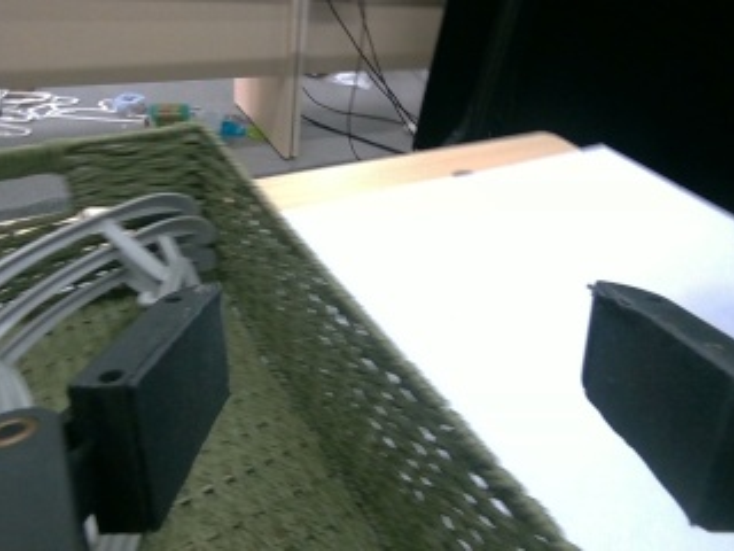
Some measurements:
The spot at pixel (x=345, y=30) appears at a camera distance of 167.6cm.
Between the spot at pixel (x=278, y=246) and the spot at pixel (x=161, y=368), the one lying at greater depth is the spot at pixel (x=278, y=246).
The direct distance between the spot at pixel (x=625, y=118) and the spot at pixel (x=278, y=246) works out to 121.6cm.
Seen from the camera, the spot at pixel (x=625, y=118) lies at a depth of 121.0cm.
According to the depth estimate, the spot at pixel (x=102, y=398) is 6.5cm from the camera.
